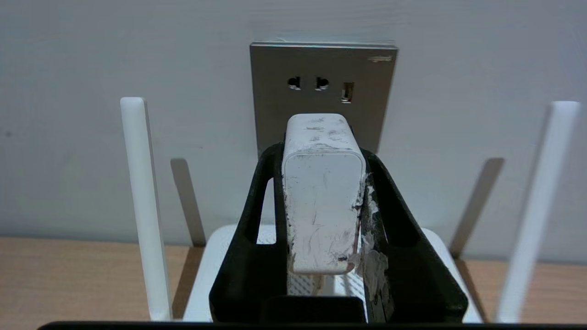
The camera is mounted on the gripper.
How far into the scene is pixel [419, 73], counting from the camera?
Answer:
0.239 meters
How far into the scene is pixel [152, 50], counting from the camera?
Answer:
0.242 meters
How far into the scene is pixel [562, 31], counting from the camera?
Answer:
0.214 meters
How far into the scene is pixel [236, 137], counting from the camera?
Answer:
0.286 meters
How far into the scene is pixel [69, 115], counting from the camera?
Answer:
0.285 meters
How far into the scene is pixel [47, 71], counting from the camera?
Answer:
0.260 meters
